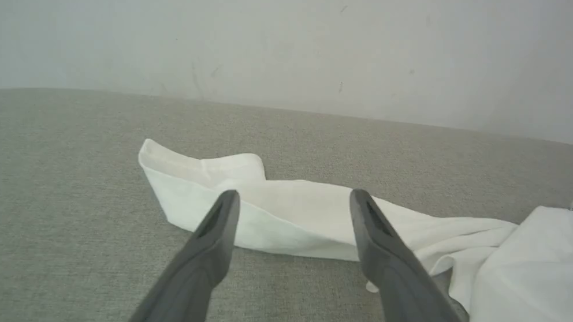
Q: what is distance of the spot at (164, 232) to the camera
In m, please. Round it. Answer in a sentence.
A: The spot at (164, 232) lies at roughly 0.20 metres from the camera.
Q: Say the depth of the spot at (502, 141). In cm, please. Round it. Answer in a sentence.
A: The distance between the lens and the spot at (502, 141) is 42 centimetres.
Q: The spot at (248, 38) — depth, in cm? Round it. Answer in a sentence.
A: The camera sees the spot at (248, 38) at a depth of 48 centimetres.
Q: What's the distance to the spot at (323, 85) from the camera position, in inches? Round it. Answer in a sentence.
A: The camera sees the spot at (323, 85) at a depth of 21 inches.
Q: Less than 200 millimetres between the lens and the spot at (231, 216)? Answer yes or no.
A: yes
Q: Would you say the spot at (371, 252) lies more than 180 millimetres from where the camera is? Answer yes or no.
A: no
